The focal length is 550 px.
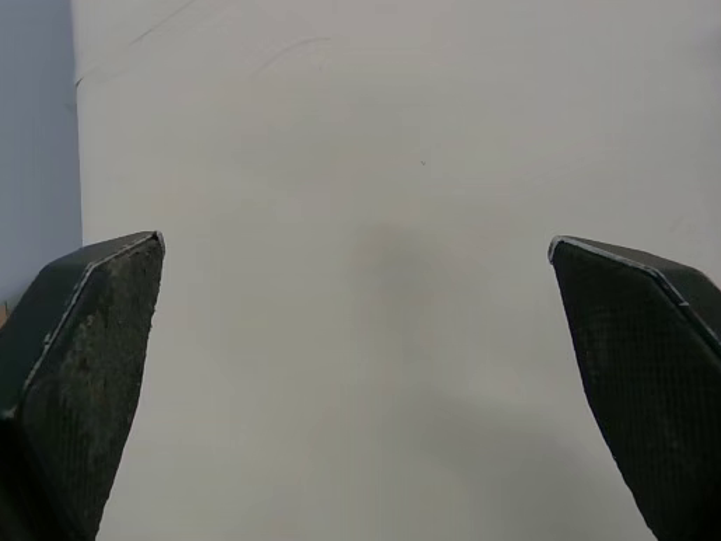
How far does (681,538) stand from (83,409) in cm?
7.3

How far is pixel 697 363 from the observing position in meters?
0.064

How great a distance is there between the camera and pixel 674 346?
0.068m

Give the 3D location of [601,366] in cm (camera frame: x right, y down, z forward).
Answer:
(3.7, 1.5, 8.5)

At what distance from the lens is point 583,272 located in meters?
0.091

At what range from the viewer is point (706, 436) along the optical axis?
6.3 centimetres

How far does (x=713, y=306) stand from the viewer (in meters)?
0.068

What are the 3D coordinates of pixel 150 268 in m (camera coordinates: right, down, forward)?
(-0.035, 0.000, 0.090)

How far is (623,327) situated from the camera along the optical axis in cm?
7.9

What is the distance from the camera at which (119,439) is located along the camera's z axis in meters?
0.072

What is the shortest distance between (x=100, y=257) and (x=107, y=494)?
0.031 meters

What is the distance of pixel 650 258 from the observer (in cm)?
8.0

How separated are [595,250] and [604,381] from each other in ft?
0.067

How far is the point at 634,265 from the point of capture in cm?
7.7

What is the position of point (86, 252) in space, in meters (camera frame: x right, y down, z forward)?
(-0.041, -0.003, 0.080)

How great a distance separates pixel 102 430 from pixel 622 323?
0.072 m
